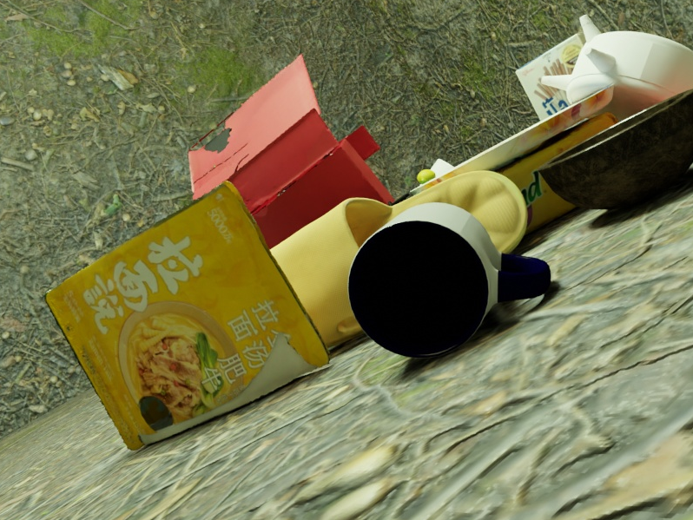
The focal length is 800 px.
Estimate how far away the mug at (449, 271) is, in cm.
48.0
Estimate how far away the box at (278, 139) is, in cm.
98.8
